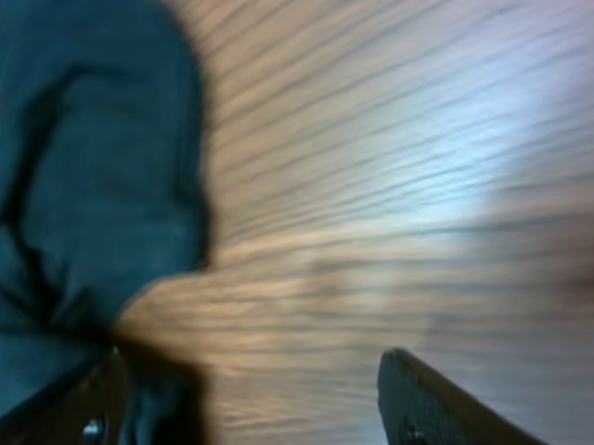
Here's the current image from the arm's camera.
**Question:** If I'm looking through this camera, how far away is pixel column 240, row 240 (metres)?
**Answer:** I'd say 0.171 metres.

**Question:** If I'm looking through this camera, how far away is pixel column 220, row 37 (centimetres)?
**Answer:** I'd estimate 16.8 centimetres.

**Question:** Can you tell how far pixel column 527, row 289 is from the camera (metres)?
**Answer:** 0.129 metres.

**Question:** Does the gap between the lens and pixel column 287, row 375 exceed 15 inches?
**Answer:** No

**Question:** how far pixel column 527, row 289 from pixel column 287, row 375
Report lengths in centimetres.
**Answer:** Looks like 9.1 centimetres.

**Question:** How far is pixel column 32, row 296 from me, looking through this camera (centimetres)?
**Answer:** Pixel column 32, row 296 sits about 21.8 centimetres away.

